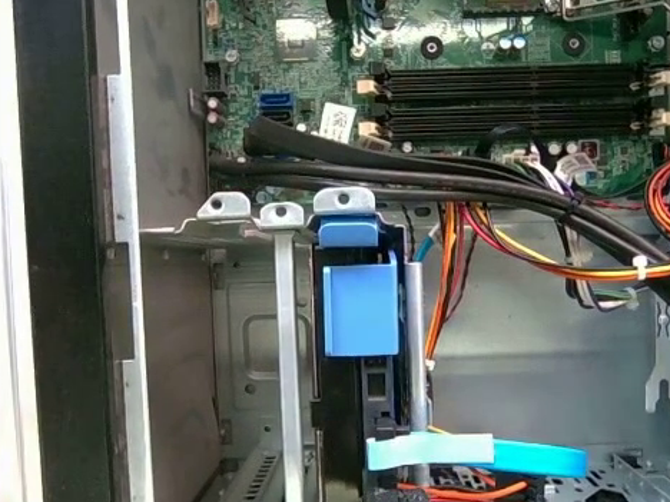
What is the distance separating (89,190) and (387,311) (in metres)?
0.085

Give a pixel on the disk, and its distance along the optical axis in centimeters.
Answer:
(361,309), 16.1 centimeters

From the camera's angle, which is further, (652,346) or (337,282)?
(652,346)

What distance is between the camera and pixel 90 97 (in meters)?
0.152

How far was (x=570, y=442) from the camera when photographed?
1.019ft

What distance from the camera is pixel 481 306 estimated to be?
0.315 meters

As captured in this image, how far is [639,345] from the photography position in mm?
309

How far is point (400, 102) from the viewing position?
29.8cm

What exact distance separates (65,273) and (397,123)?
0.193m

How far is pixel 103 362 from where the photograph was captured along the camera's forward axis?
149mm

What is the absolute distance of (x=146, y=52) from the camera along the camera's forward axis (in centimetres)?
24.1

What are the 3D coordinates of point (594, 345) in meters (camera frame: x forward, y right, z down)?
(0.311, 0.148, 0.054)

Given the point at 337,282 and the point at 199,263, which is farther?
the point at 199,263

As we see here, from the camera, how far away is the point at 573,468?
6.05 inches

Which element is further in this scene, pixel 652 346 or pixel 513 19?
pixel 513 19

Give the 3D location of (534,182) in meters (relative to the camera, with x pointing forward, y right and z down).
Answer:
(0.242, 0.087, -0.030)

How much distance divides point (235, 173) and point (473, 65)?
0.138m

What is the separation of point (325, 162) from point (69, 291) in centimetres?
11.8
